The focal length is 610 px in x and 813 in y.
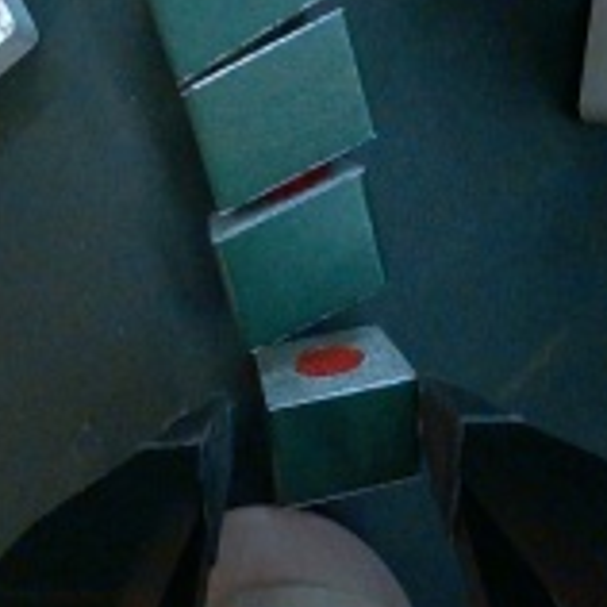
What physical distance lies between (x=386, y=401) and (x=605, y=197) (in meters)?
0.092

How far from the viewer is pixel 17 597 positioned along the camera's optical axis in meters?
0.073

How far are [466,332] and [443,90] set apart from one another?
5.2 cm

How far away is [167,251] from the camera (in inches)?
6.43

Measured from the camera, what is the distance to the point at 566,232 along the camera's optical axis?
0.590 ft

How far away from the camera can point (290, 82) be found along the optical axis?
127mm

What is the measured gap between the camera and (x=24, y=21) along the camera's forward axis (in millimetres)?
141

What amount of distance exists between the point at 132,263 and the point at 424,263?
8.2cm

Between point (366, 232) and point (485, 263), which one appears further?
point (485, 263)

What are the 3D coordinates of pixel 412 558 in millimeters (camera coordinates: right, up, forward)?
(34, -60, 186)

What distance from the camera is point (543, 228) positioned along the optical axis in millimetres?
179

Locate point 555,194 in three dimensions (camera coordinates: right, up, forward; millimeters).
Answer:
(74, 24, 178)

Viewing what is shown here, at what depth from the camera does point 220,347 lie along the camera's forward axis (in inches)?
6.65

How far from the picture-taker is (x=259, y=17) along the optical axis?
126 millimetres

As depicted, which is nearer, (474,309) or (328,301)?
(328,301)

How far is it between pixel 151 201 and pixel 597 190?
0.129 meters

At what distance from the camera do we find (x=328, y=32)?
0.126 metres

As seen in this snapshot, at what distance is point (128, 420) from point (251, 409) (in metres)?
0.034

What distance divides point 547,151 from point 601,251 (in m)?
0.029

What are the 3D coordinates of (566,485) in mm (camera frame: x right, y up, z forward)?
(40, -21, 91)

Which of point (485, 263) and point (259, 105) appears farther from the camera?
point (485, 263)
